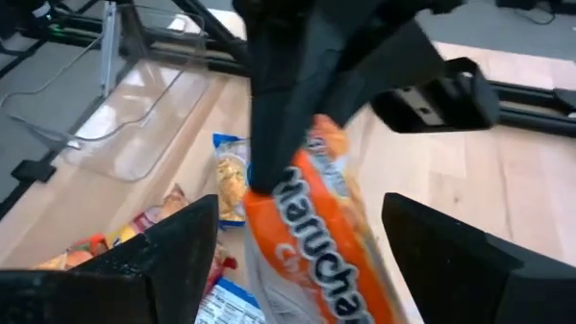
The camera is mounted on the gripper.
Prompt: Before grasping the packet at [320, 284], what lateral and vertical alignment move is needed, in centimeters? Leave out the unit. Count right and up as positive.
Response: (0.5, -1.3)

